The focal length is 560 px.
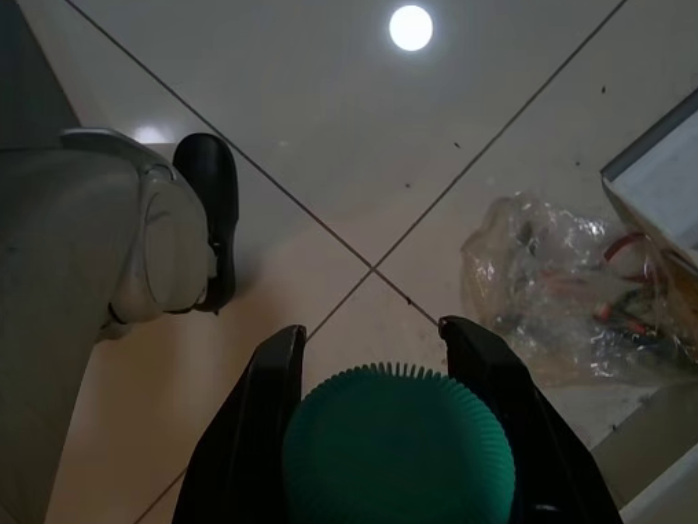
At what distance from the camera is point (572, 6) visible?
56.0 centimetres

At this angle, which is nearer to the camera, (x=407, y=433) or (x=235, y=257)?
(x=407, y=433)

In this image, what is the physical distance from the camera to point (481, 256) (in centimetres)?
59.8

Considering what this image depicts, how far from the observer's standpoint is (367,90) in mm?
581

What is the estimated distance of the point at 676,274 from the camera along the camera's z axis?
1.855 ft

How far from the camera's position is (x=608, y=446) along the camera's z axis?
24.93 inches

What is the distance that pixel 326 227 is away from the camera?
2.039 feet

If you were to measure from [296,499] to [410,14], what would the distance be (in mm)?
573

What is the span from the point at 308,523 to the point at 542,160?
0.57 metres

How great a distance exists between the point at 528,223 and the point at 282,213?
262 millimetres

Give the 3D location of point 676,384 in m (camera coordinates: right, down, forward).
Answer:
(0.341, 0.127, 0.596)

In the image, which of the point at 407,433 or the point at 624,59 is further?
the point at 624,59

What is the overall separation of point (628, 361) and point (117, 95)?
592mm

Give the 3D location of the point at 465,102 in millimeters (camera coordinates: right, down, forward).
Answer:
(121, -167, 582)

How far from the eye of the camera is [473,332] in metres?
0.10

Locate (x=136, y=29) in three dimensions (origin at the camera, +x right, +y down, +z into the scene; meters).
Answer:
(-0.218, -0.238, 0.553)

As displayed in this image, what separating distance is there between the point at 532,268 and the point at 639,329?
120mm

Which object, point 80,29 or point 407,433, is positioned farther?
point 80,29

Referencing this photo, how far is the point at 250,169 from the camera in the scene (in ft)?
1.98

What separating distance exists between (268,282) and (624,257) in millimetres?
376

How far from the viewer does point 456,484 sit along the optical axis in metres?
0.07
